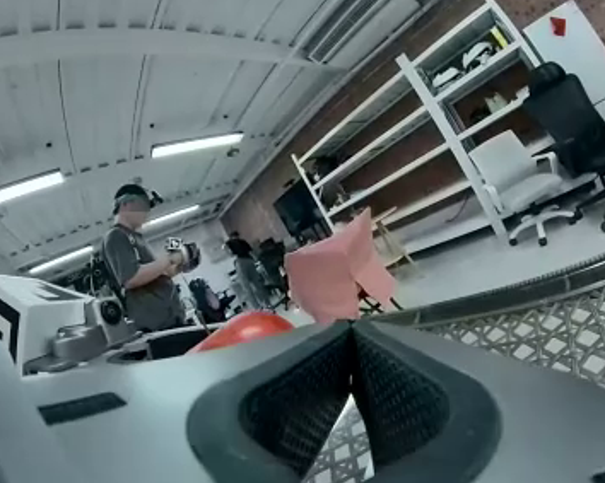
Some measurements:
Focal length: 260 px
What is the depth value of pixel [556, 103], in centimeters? 109.1 cm
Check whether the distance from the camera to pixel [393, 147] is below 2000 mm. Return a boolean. false
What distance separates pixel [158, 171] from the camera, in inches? 147.4 in
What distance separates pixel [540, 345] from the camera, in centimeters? 22.8 cm
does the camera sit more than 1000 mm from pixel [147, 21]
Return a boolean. true
